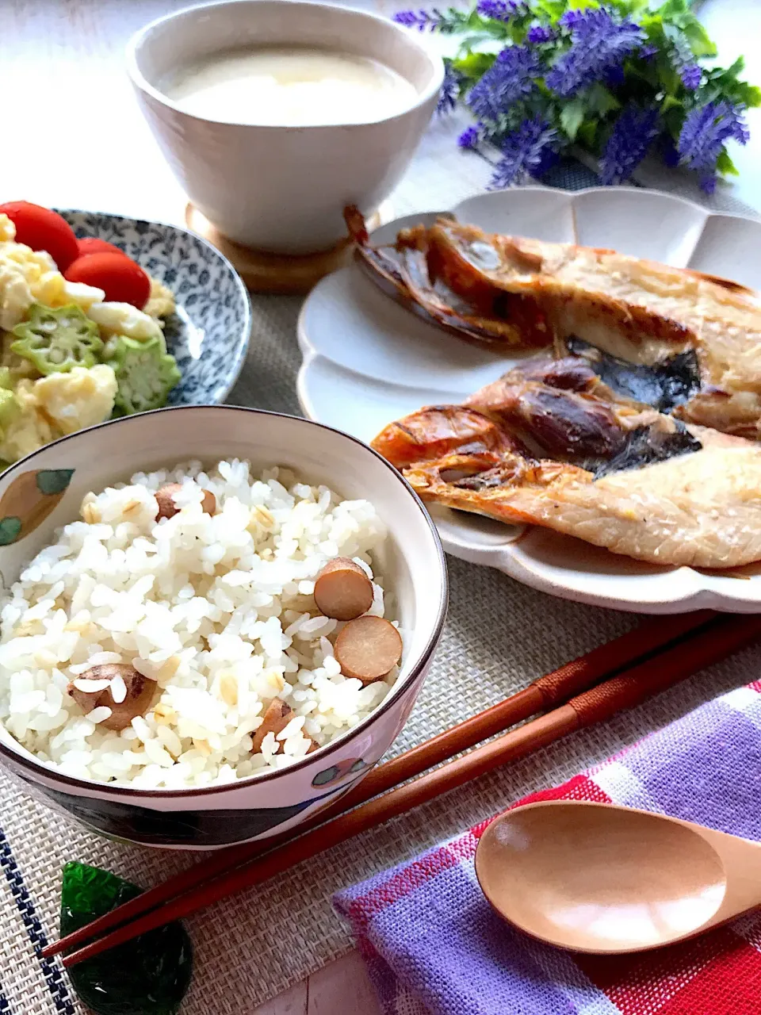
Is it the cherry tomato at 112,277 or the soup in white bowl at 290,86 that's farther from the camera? soup in white bowl
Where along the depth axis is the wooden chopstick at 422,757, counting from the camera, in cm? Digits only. 36.6
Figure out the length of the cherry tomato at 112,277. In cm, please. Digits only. 2.7
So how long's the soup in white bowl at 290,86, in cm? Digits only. 9.7
